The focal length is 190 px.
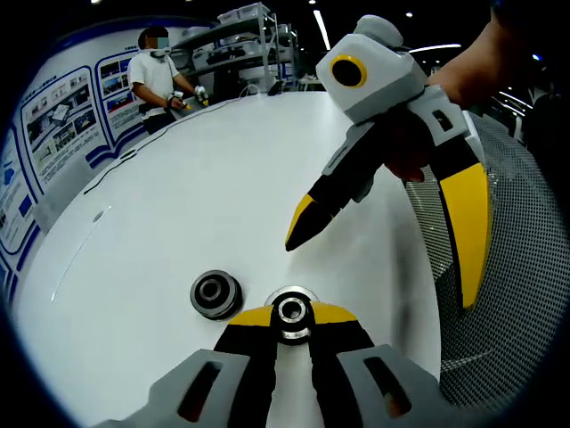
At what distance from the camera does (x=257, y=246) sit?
0.618 ft

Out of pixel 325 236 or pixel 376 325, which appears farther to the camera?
pixel 325 236

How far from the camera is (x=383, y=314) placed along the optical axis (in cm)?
12.5

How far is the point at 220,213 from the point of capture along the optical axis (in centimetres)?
23.1

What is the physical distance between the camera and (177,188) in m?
0.292

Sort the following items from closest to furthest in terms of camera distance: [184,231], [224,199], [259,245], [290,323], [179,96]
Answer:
[290,323], [259,245], [184,231], [224,199], [179,96]

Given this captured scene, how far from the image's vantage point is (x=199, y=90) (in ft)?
3.585

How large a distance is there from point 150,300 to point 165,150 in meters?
0.539

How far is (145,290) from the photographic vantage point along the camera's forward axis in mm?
151

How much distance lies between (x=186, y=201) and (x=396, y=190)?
0.313m

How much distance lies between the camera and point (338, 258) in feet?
0.559

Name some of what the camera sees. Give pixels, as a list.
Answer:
- person (156, 71)

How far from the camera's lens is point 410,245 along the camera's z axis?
0.169 meters

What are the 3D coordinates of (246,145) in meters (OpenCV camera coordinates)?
(-0.095, -0.162, 0.395)

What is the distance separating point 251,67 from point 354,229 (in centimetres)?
343.6

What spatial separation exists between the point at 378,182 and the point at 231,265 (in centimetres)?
22.8

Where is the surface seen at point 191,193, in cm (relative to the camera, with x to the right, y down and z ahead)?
(-15.8, -4.1, 27.5)

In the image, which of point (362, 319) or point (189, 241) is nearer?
point (362, 319)
